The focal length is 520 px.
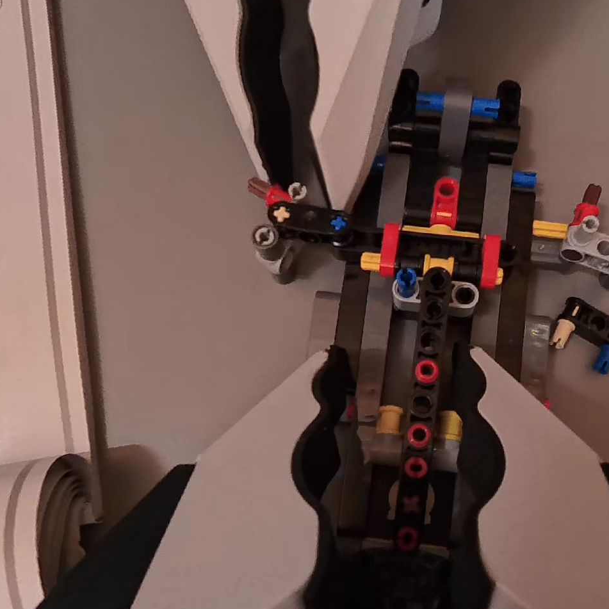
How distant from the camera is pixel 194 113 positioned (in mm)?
195

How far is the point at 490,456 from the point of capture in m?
0.090

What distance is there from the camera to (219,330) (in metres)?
0.170

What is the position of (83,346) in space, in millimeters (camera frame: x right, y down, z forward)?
(-64, 15, 172)

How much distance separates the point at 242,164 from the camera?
0.187 metres

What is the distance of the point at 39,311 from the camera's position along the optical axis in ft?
0.571

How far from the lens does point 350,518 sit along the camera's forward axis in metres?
0.136

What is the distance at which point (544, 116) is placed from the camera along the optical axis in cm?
18.2

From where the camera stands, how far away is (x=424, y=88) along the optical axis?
0.189 m

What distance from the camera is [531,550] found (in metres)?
0.066

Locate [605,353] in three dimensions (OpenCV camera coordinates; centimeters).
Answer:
(9.4, 1.4, 14.6)
